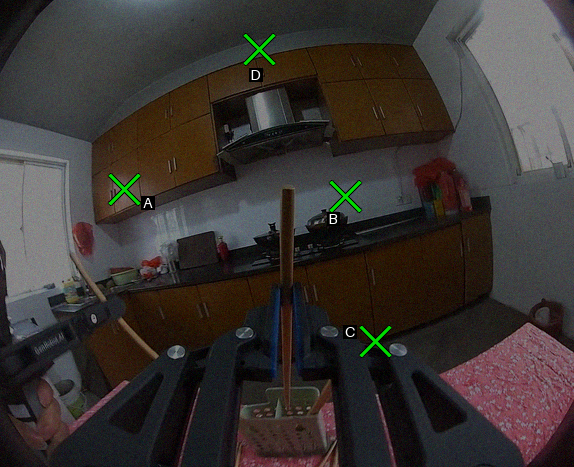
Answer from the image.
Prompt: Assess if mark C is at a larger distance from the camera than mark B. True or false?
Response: false

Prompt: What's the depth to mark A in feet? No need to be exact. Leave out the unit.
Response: 5

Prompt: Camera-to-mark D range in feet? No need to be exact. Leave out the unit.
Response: 5

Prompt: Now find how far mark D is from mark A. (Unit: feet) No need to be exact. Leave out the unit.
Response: 6

